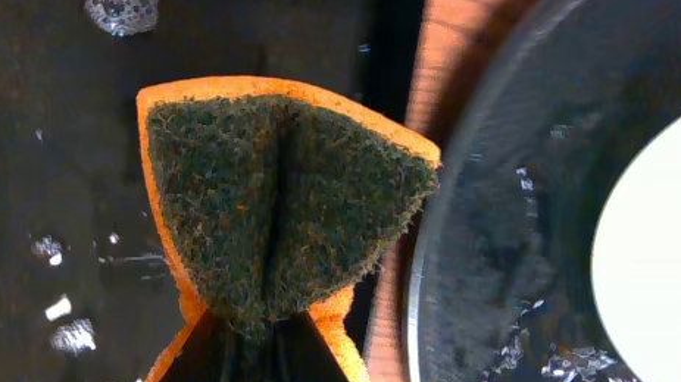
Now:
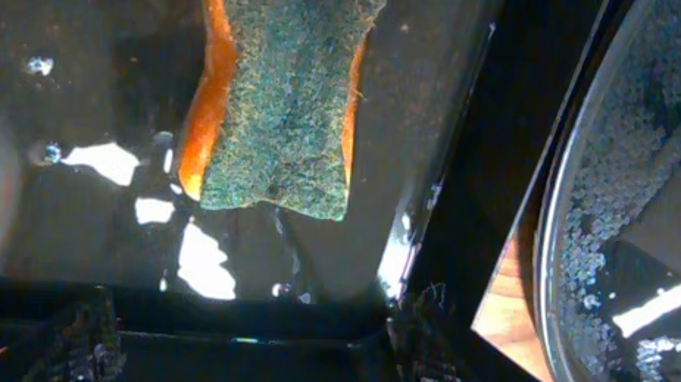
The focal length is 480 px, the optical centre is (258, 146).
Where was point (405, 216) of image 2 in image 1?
hidden
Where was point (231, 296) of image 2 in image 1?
out of view
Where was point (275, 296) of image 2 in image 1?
out of view
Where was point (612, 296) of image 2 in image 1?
out of view
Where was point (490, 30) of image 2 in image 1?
hidden
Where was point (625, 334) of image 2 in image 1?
out of view
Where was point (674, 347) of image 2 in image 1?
out of view
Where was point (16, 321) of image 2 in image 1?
out of view
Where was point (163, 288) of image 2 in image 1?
out of view
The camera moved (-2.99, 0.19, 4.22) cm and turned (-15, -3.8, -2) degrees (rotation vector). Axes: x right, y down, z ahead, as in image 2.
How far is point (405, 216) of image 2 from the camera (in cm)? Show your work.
Same point in image 1: hidden, so can't triangulate
Depth by eye ≈ 18.1 cm
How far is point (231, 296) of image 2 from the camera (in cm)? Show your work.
Same point in image 1: out of view, so can't triangulate
Depth by eye ≈ 18.3 cm
